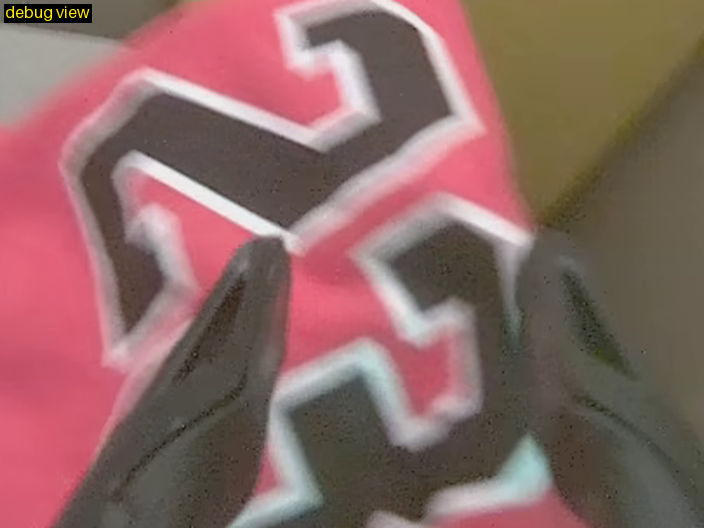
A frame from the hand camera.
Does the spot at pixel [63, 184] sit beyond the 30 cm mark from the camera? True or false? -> False
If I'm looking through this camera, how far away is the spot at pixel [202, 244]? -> 14.1 cm
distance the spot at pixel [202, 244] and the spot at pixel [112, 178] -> 2.9 cm
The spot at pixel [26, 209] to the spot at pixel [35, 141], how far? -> 1.4 cm
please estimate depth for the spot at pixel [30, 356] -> 17.5 cm
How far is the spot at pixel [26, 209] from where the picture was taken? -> 18.0 cm
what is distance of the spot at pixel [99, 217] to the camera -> 16.2 cm
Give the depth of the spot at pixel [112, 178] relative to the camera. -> 15.8 cm
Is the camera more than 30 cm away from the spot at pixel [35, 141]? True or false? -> False
